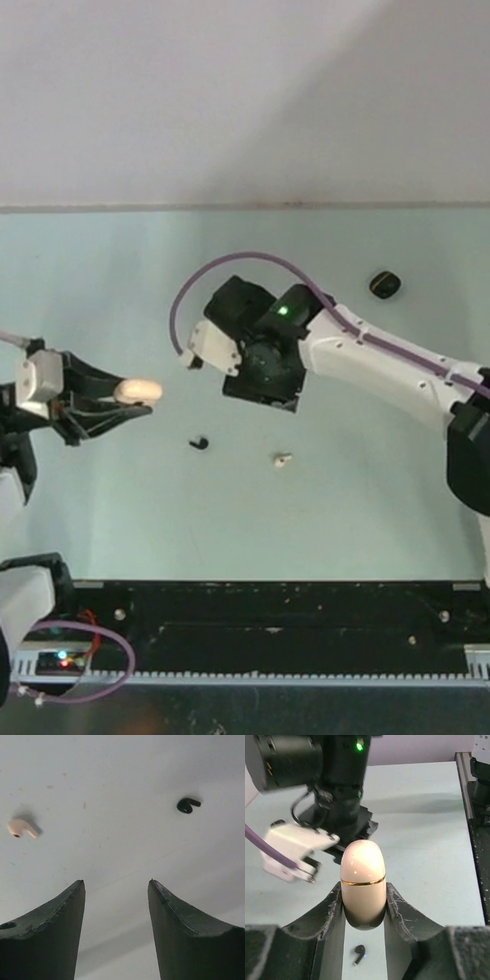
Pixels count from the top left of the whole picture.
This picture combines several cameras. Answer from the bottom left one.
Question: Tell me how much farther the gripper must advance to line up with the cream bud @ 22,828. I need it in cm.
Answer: around 8cm

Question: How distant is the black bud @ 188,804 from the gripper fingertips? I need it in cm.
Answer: around 14cm

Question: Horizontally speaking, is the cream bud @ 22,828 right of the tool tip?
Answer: no

